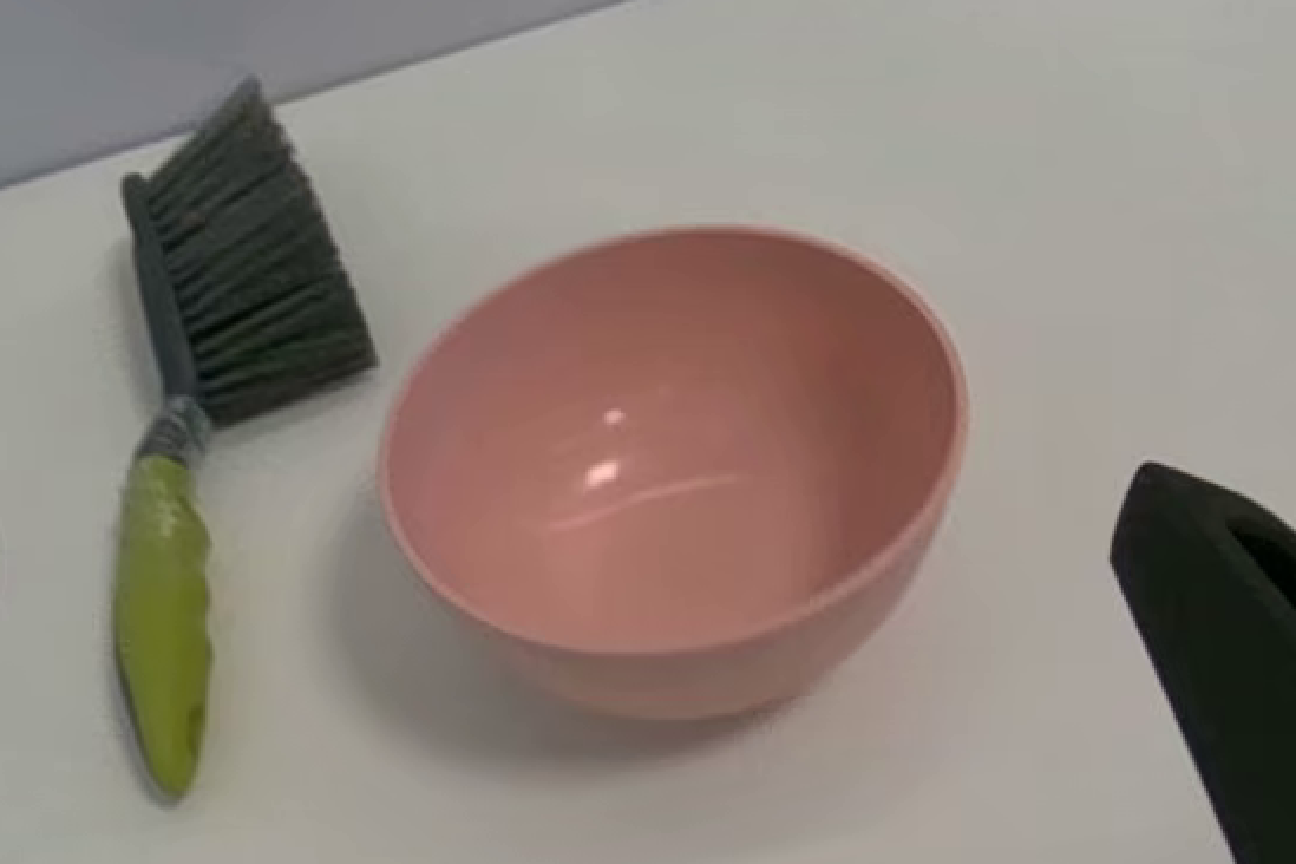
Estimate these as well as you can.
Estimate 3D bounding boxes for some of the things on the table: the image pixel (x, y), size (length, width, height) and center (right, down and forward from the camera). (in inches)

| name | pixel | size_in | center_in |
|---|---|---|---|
| pink bowl | [681, 473] | [5.8, 5.7, 2.8] | [0.3, 0.8, 16.4] |

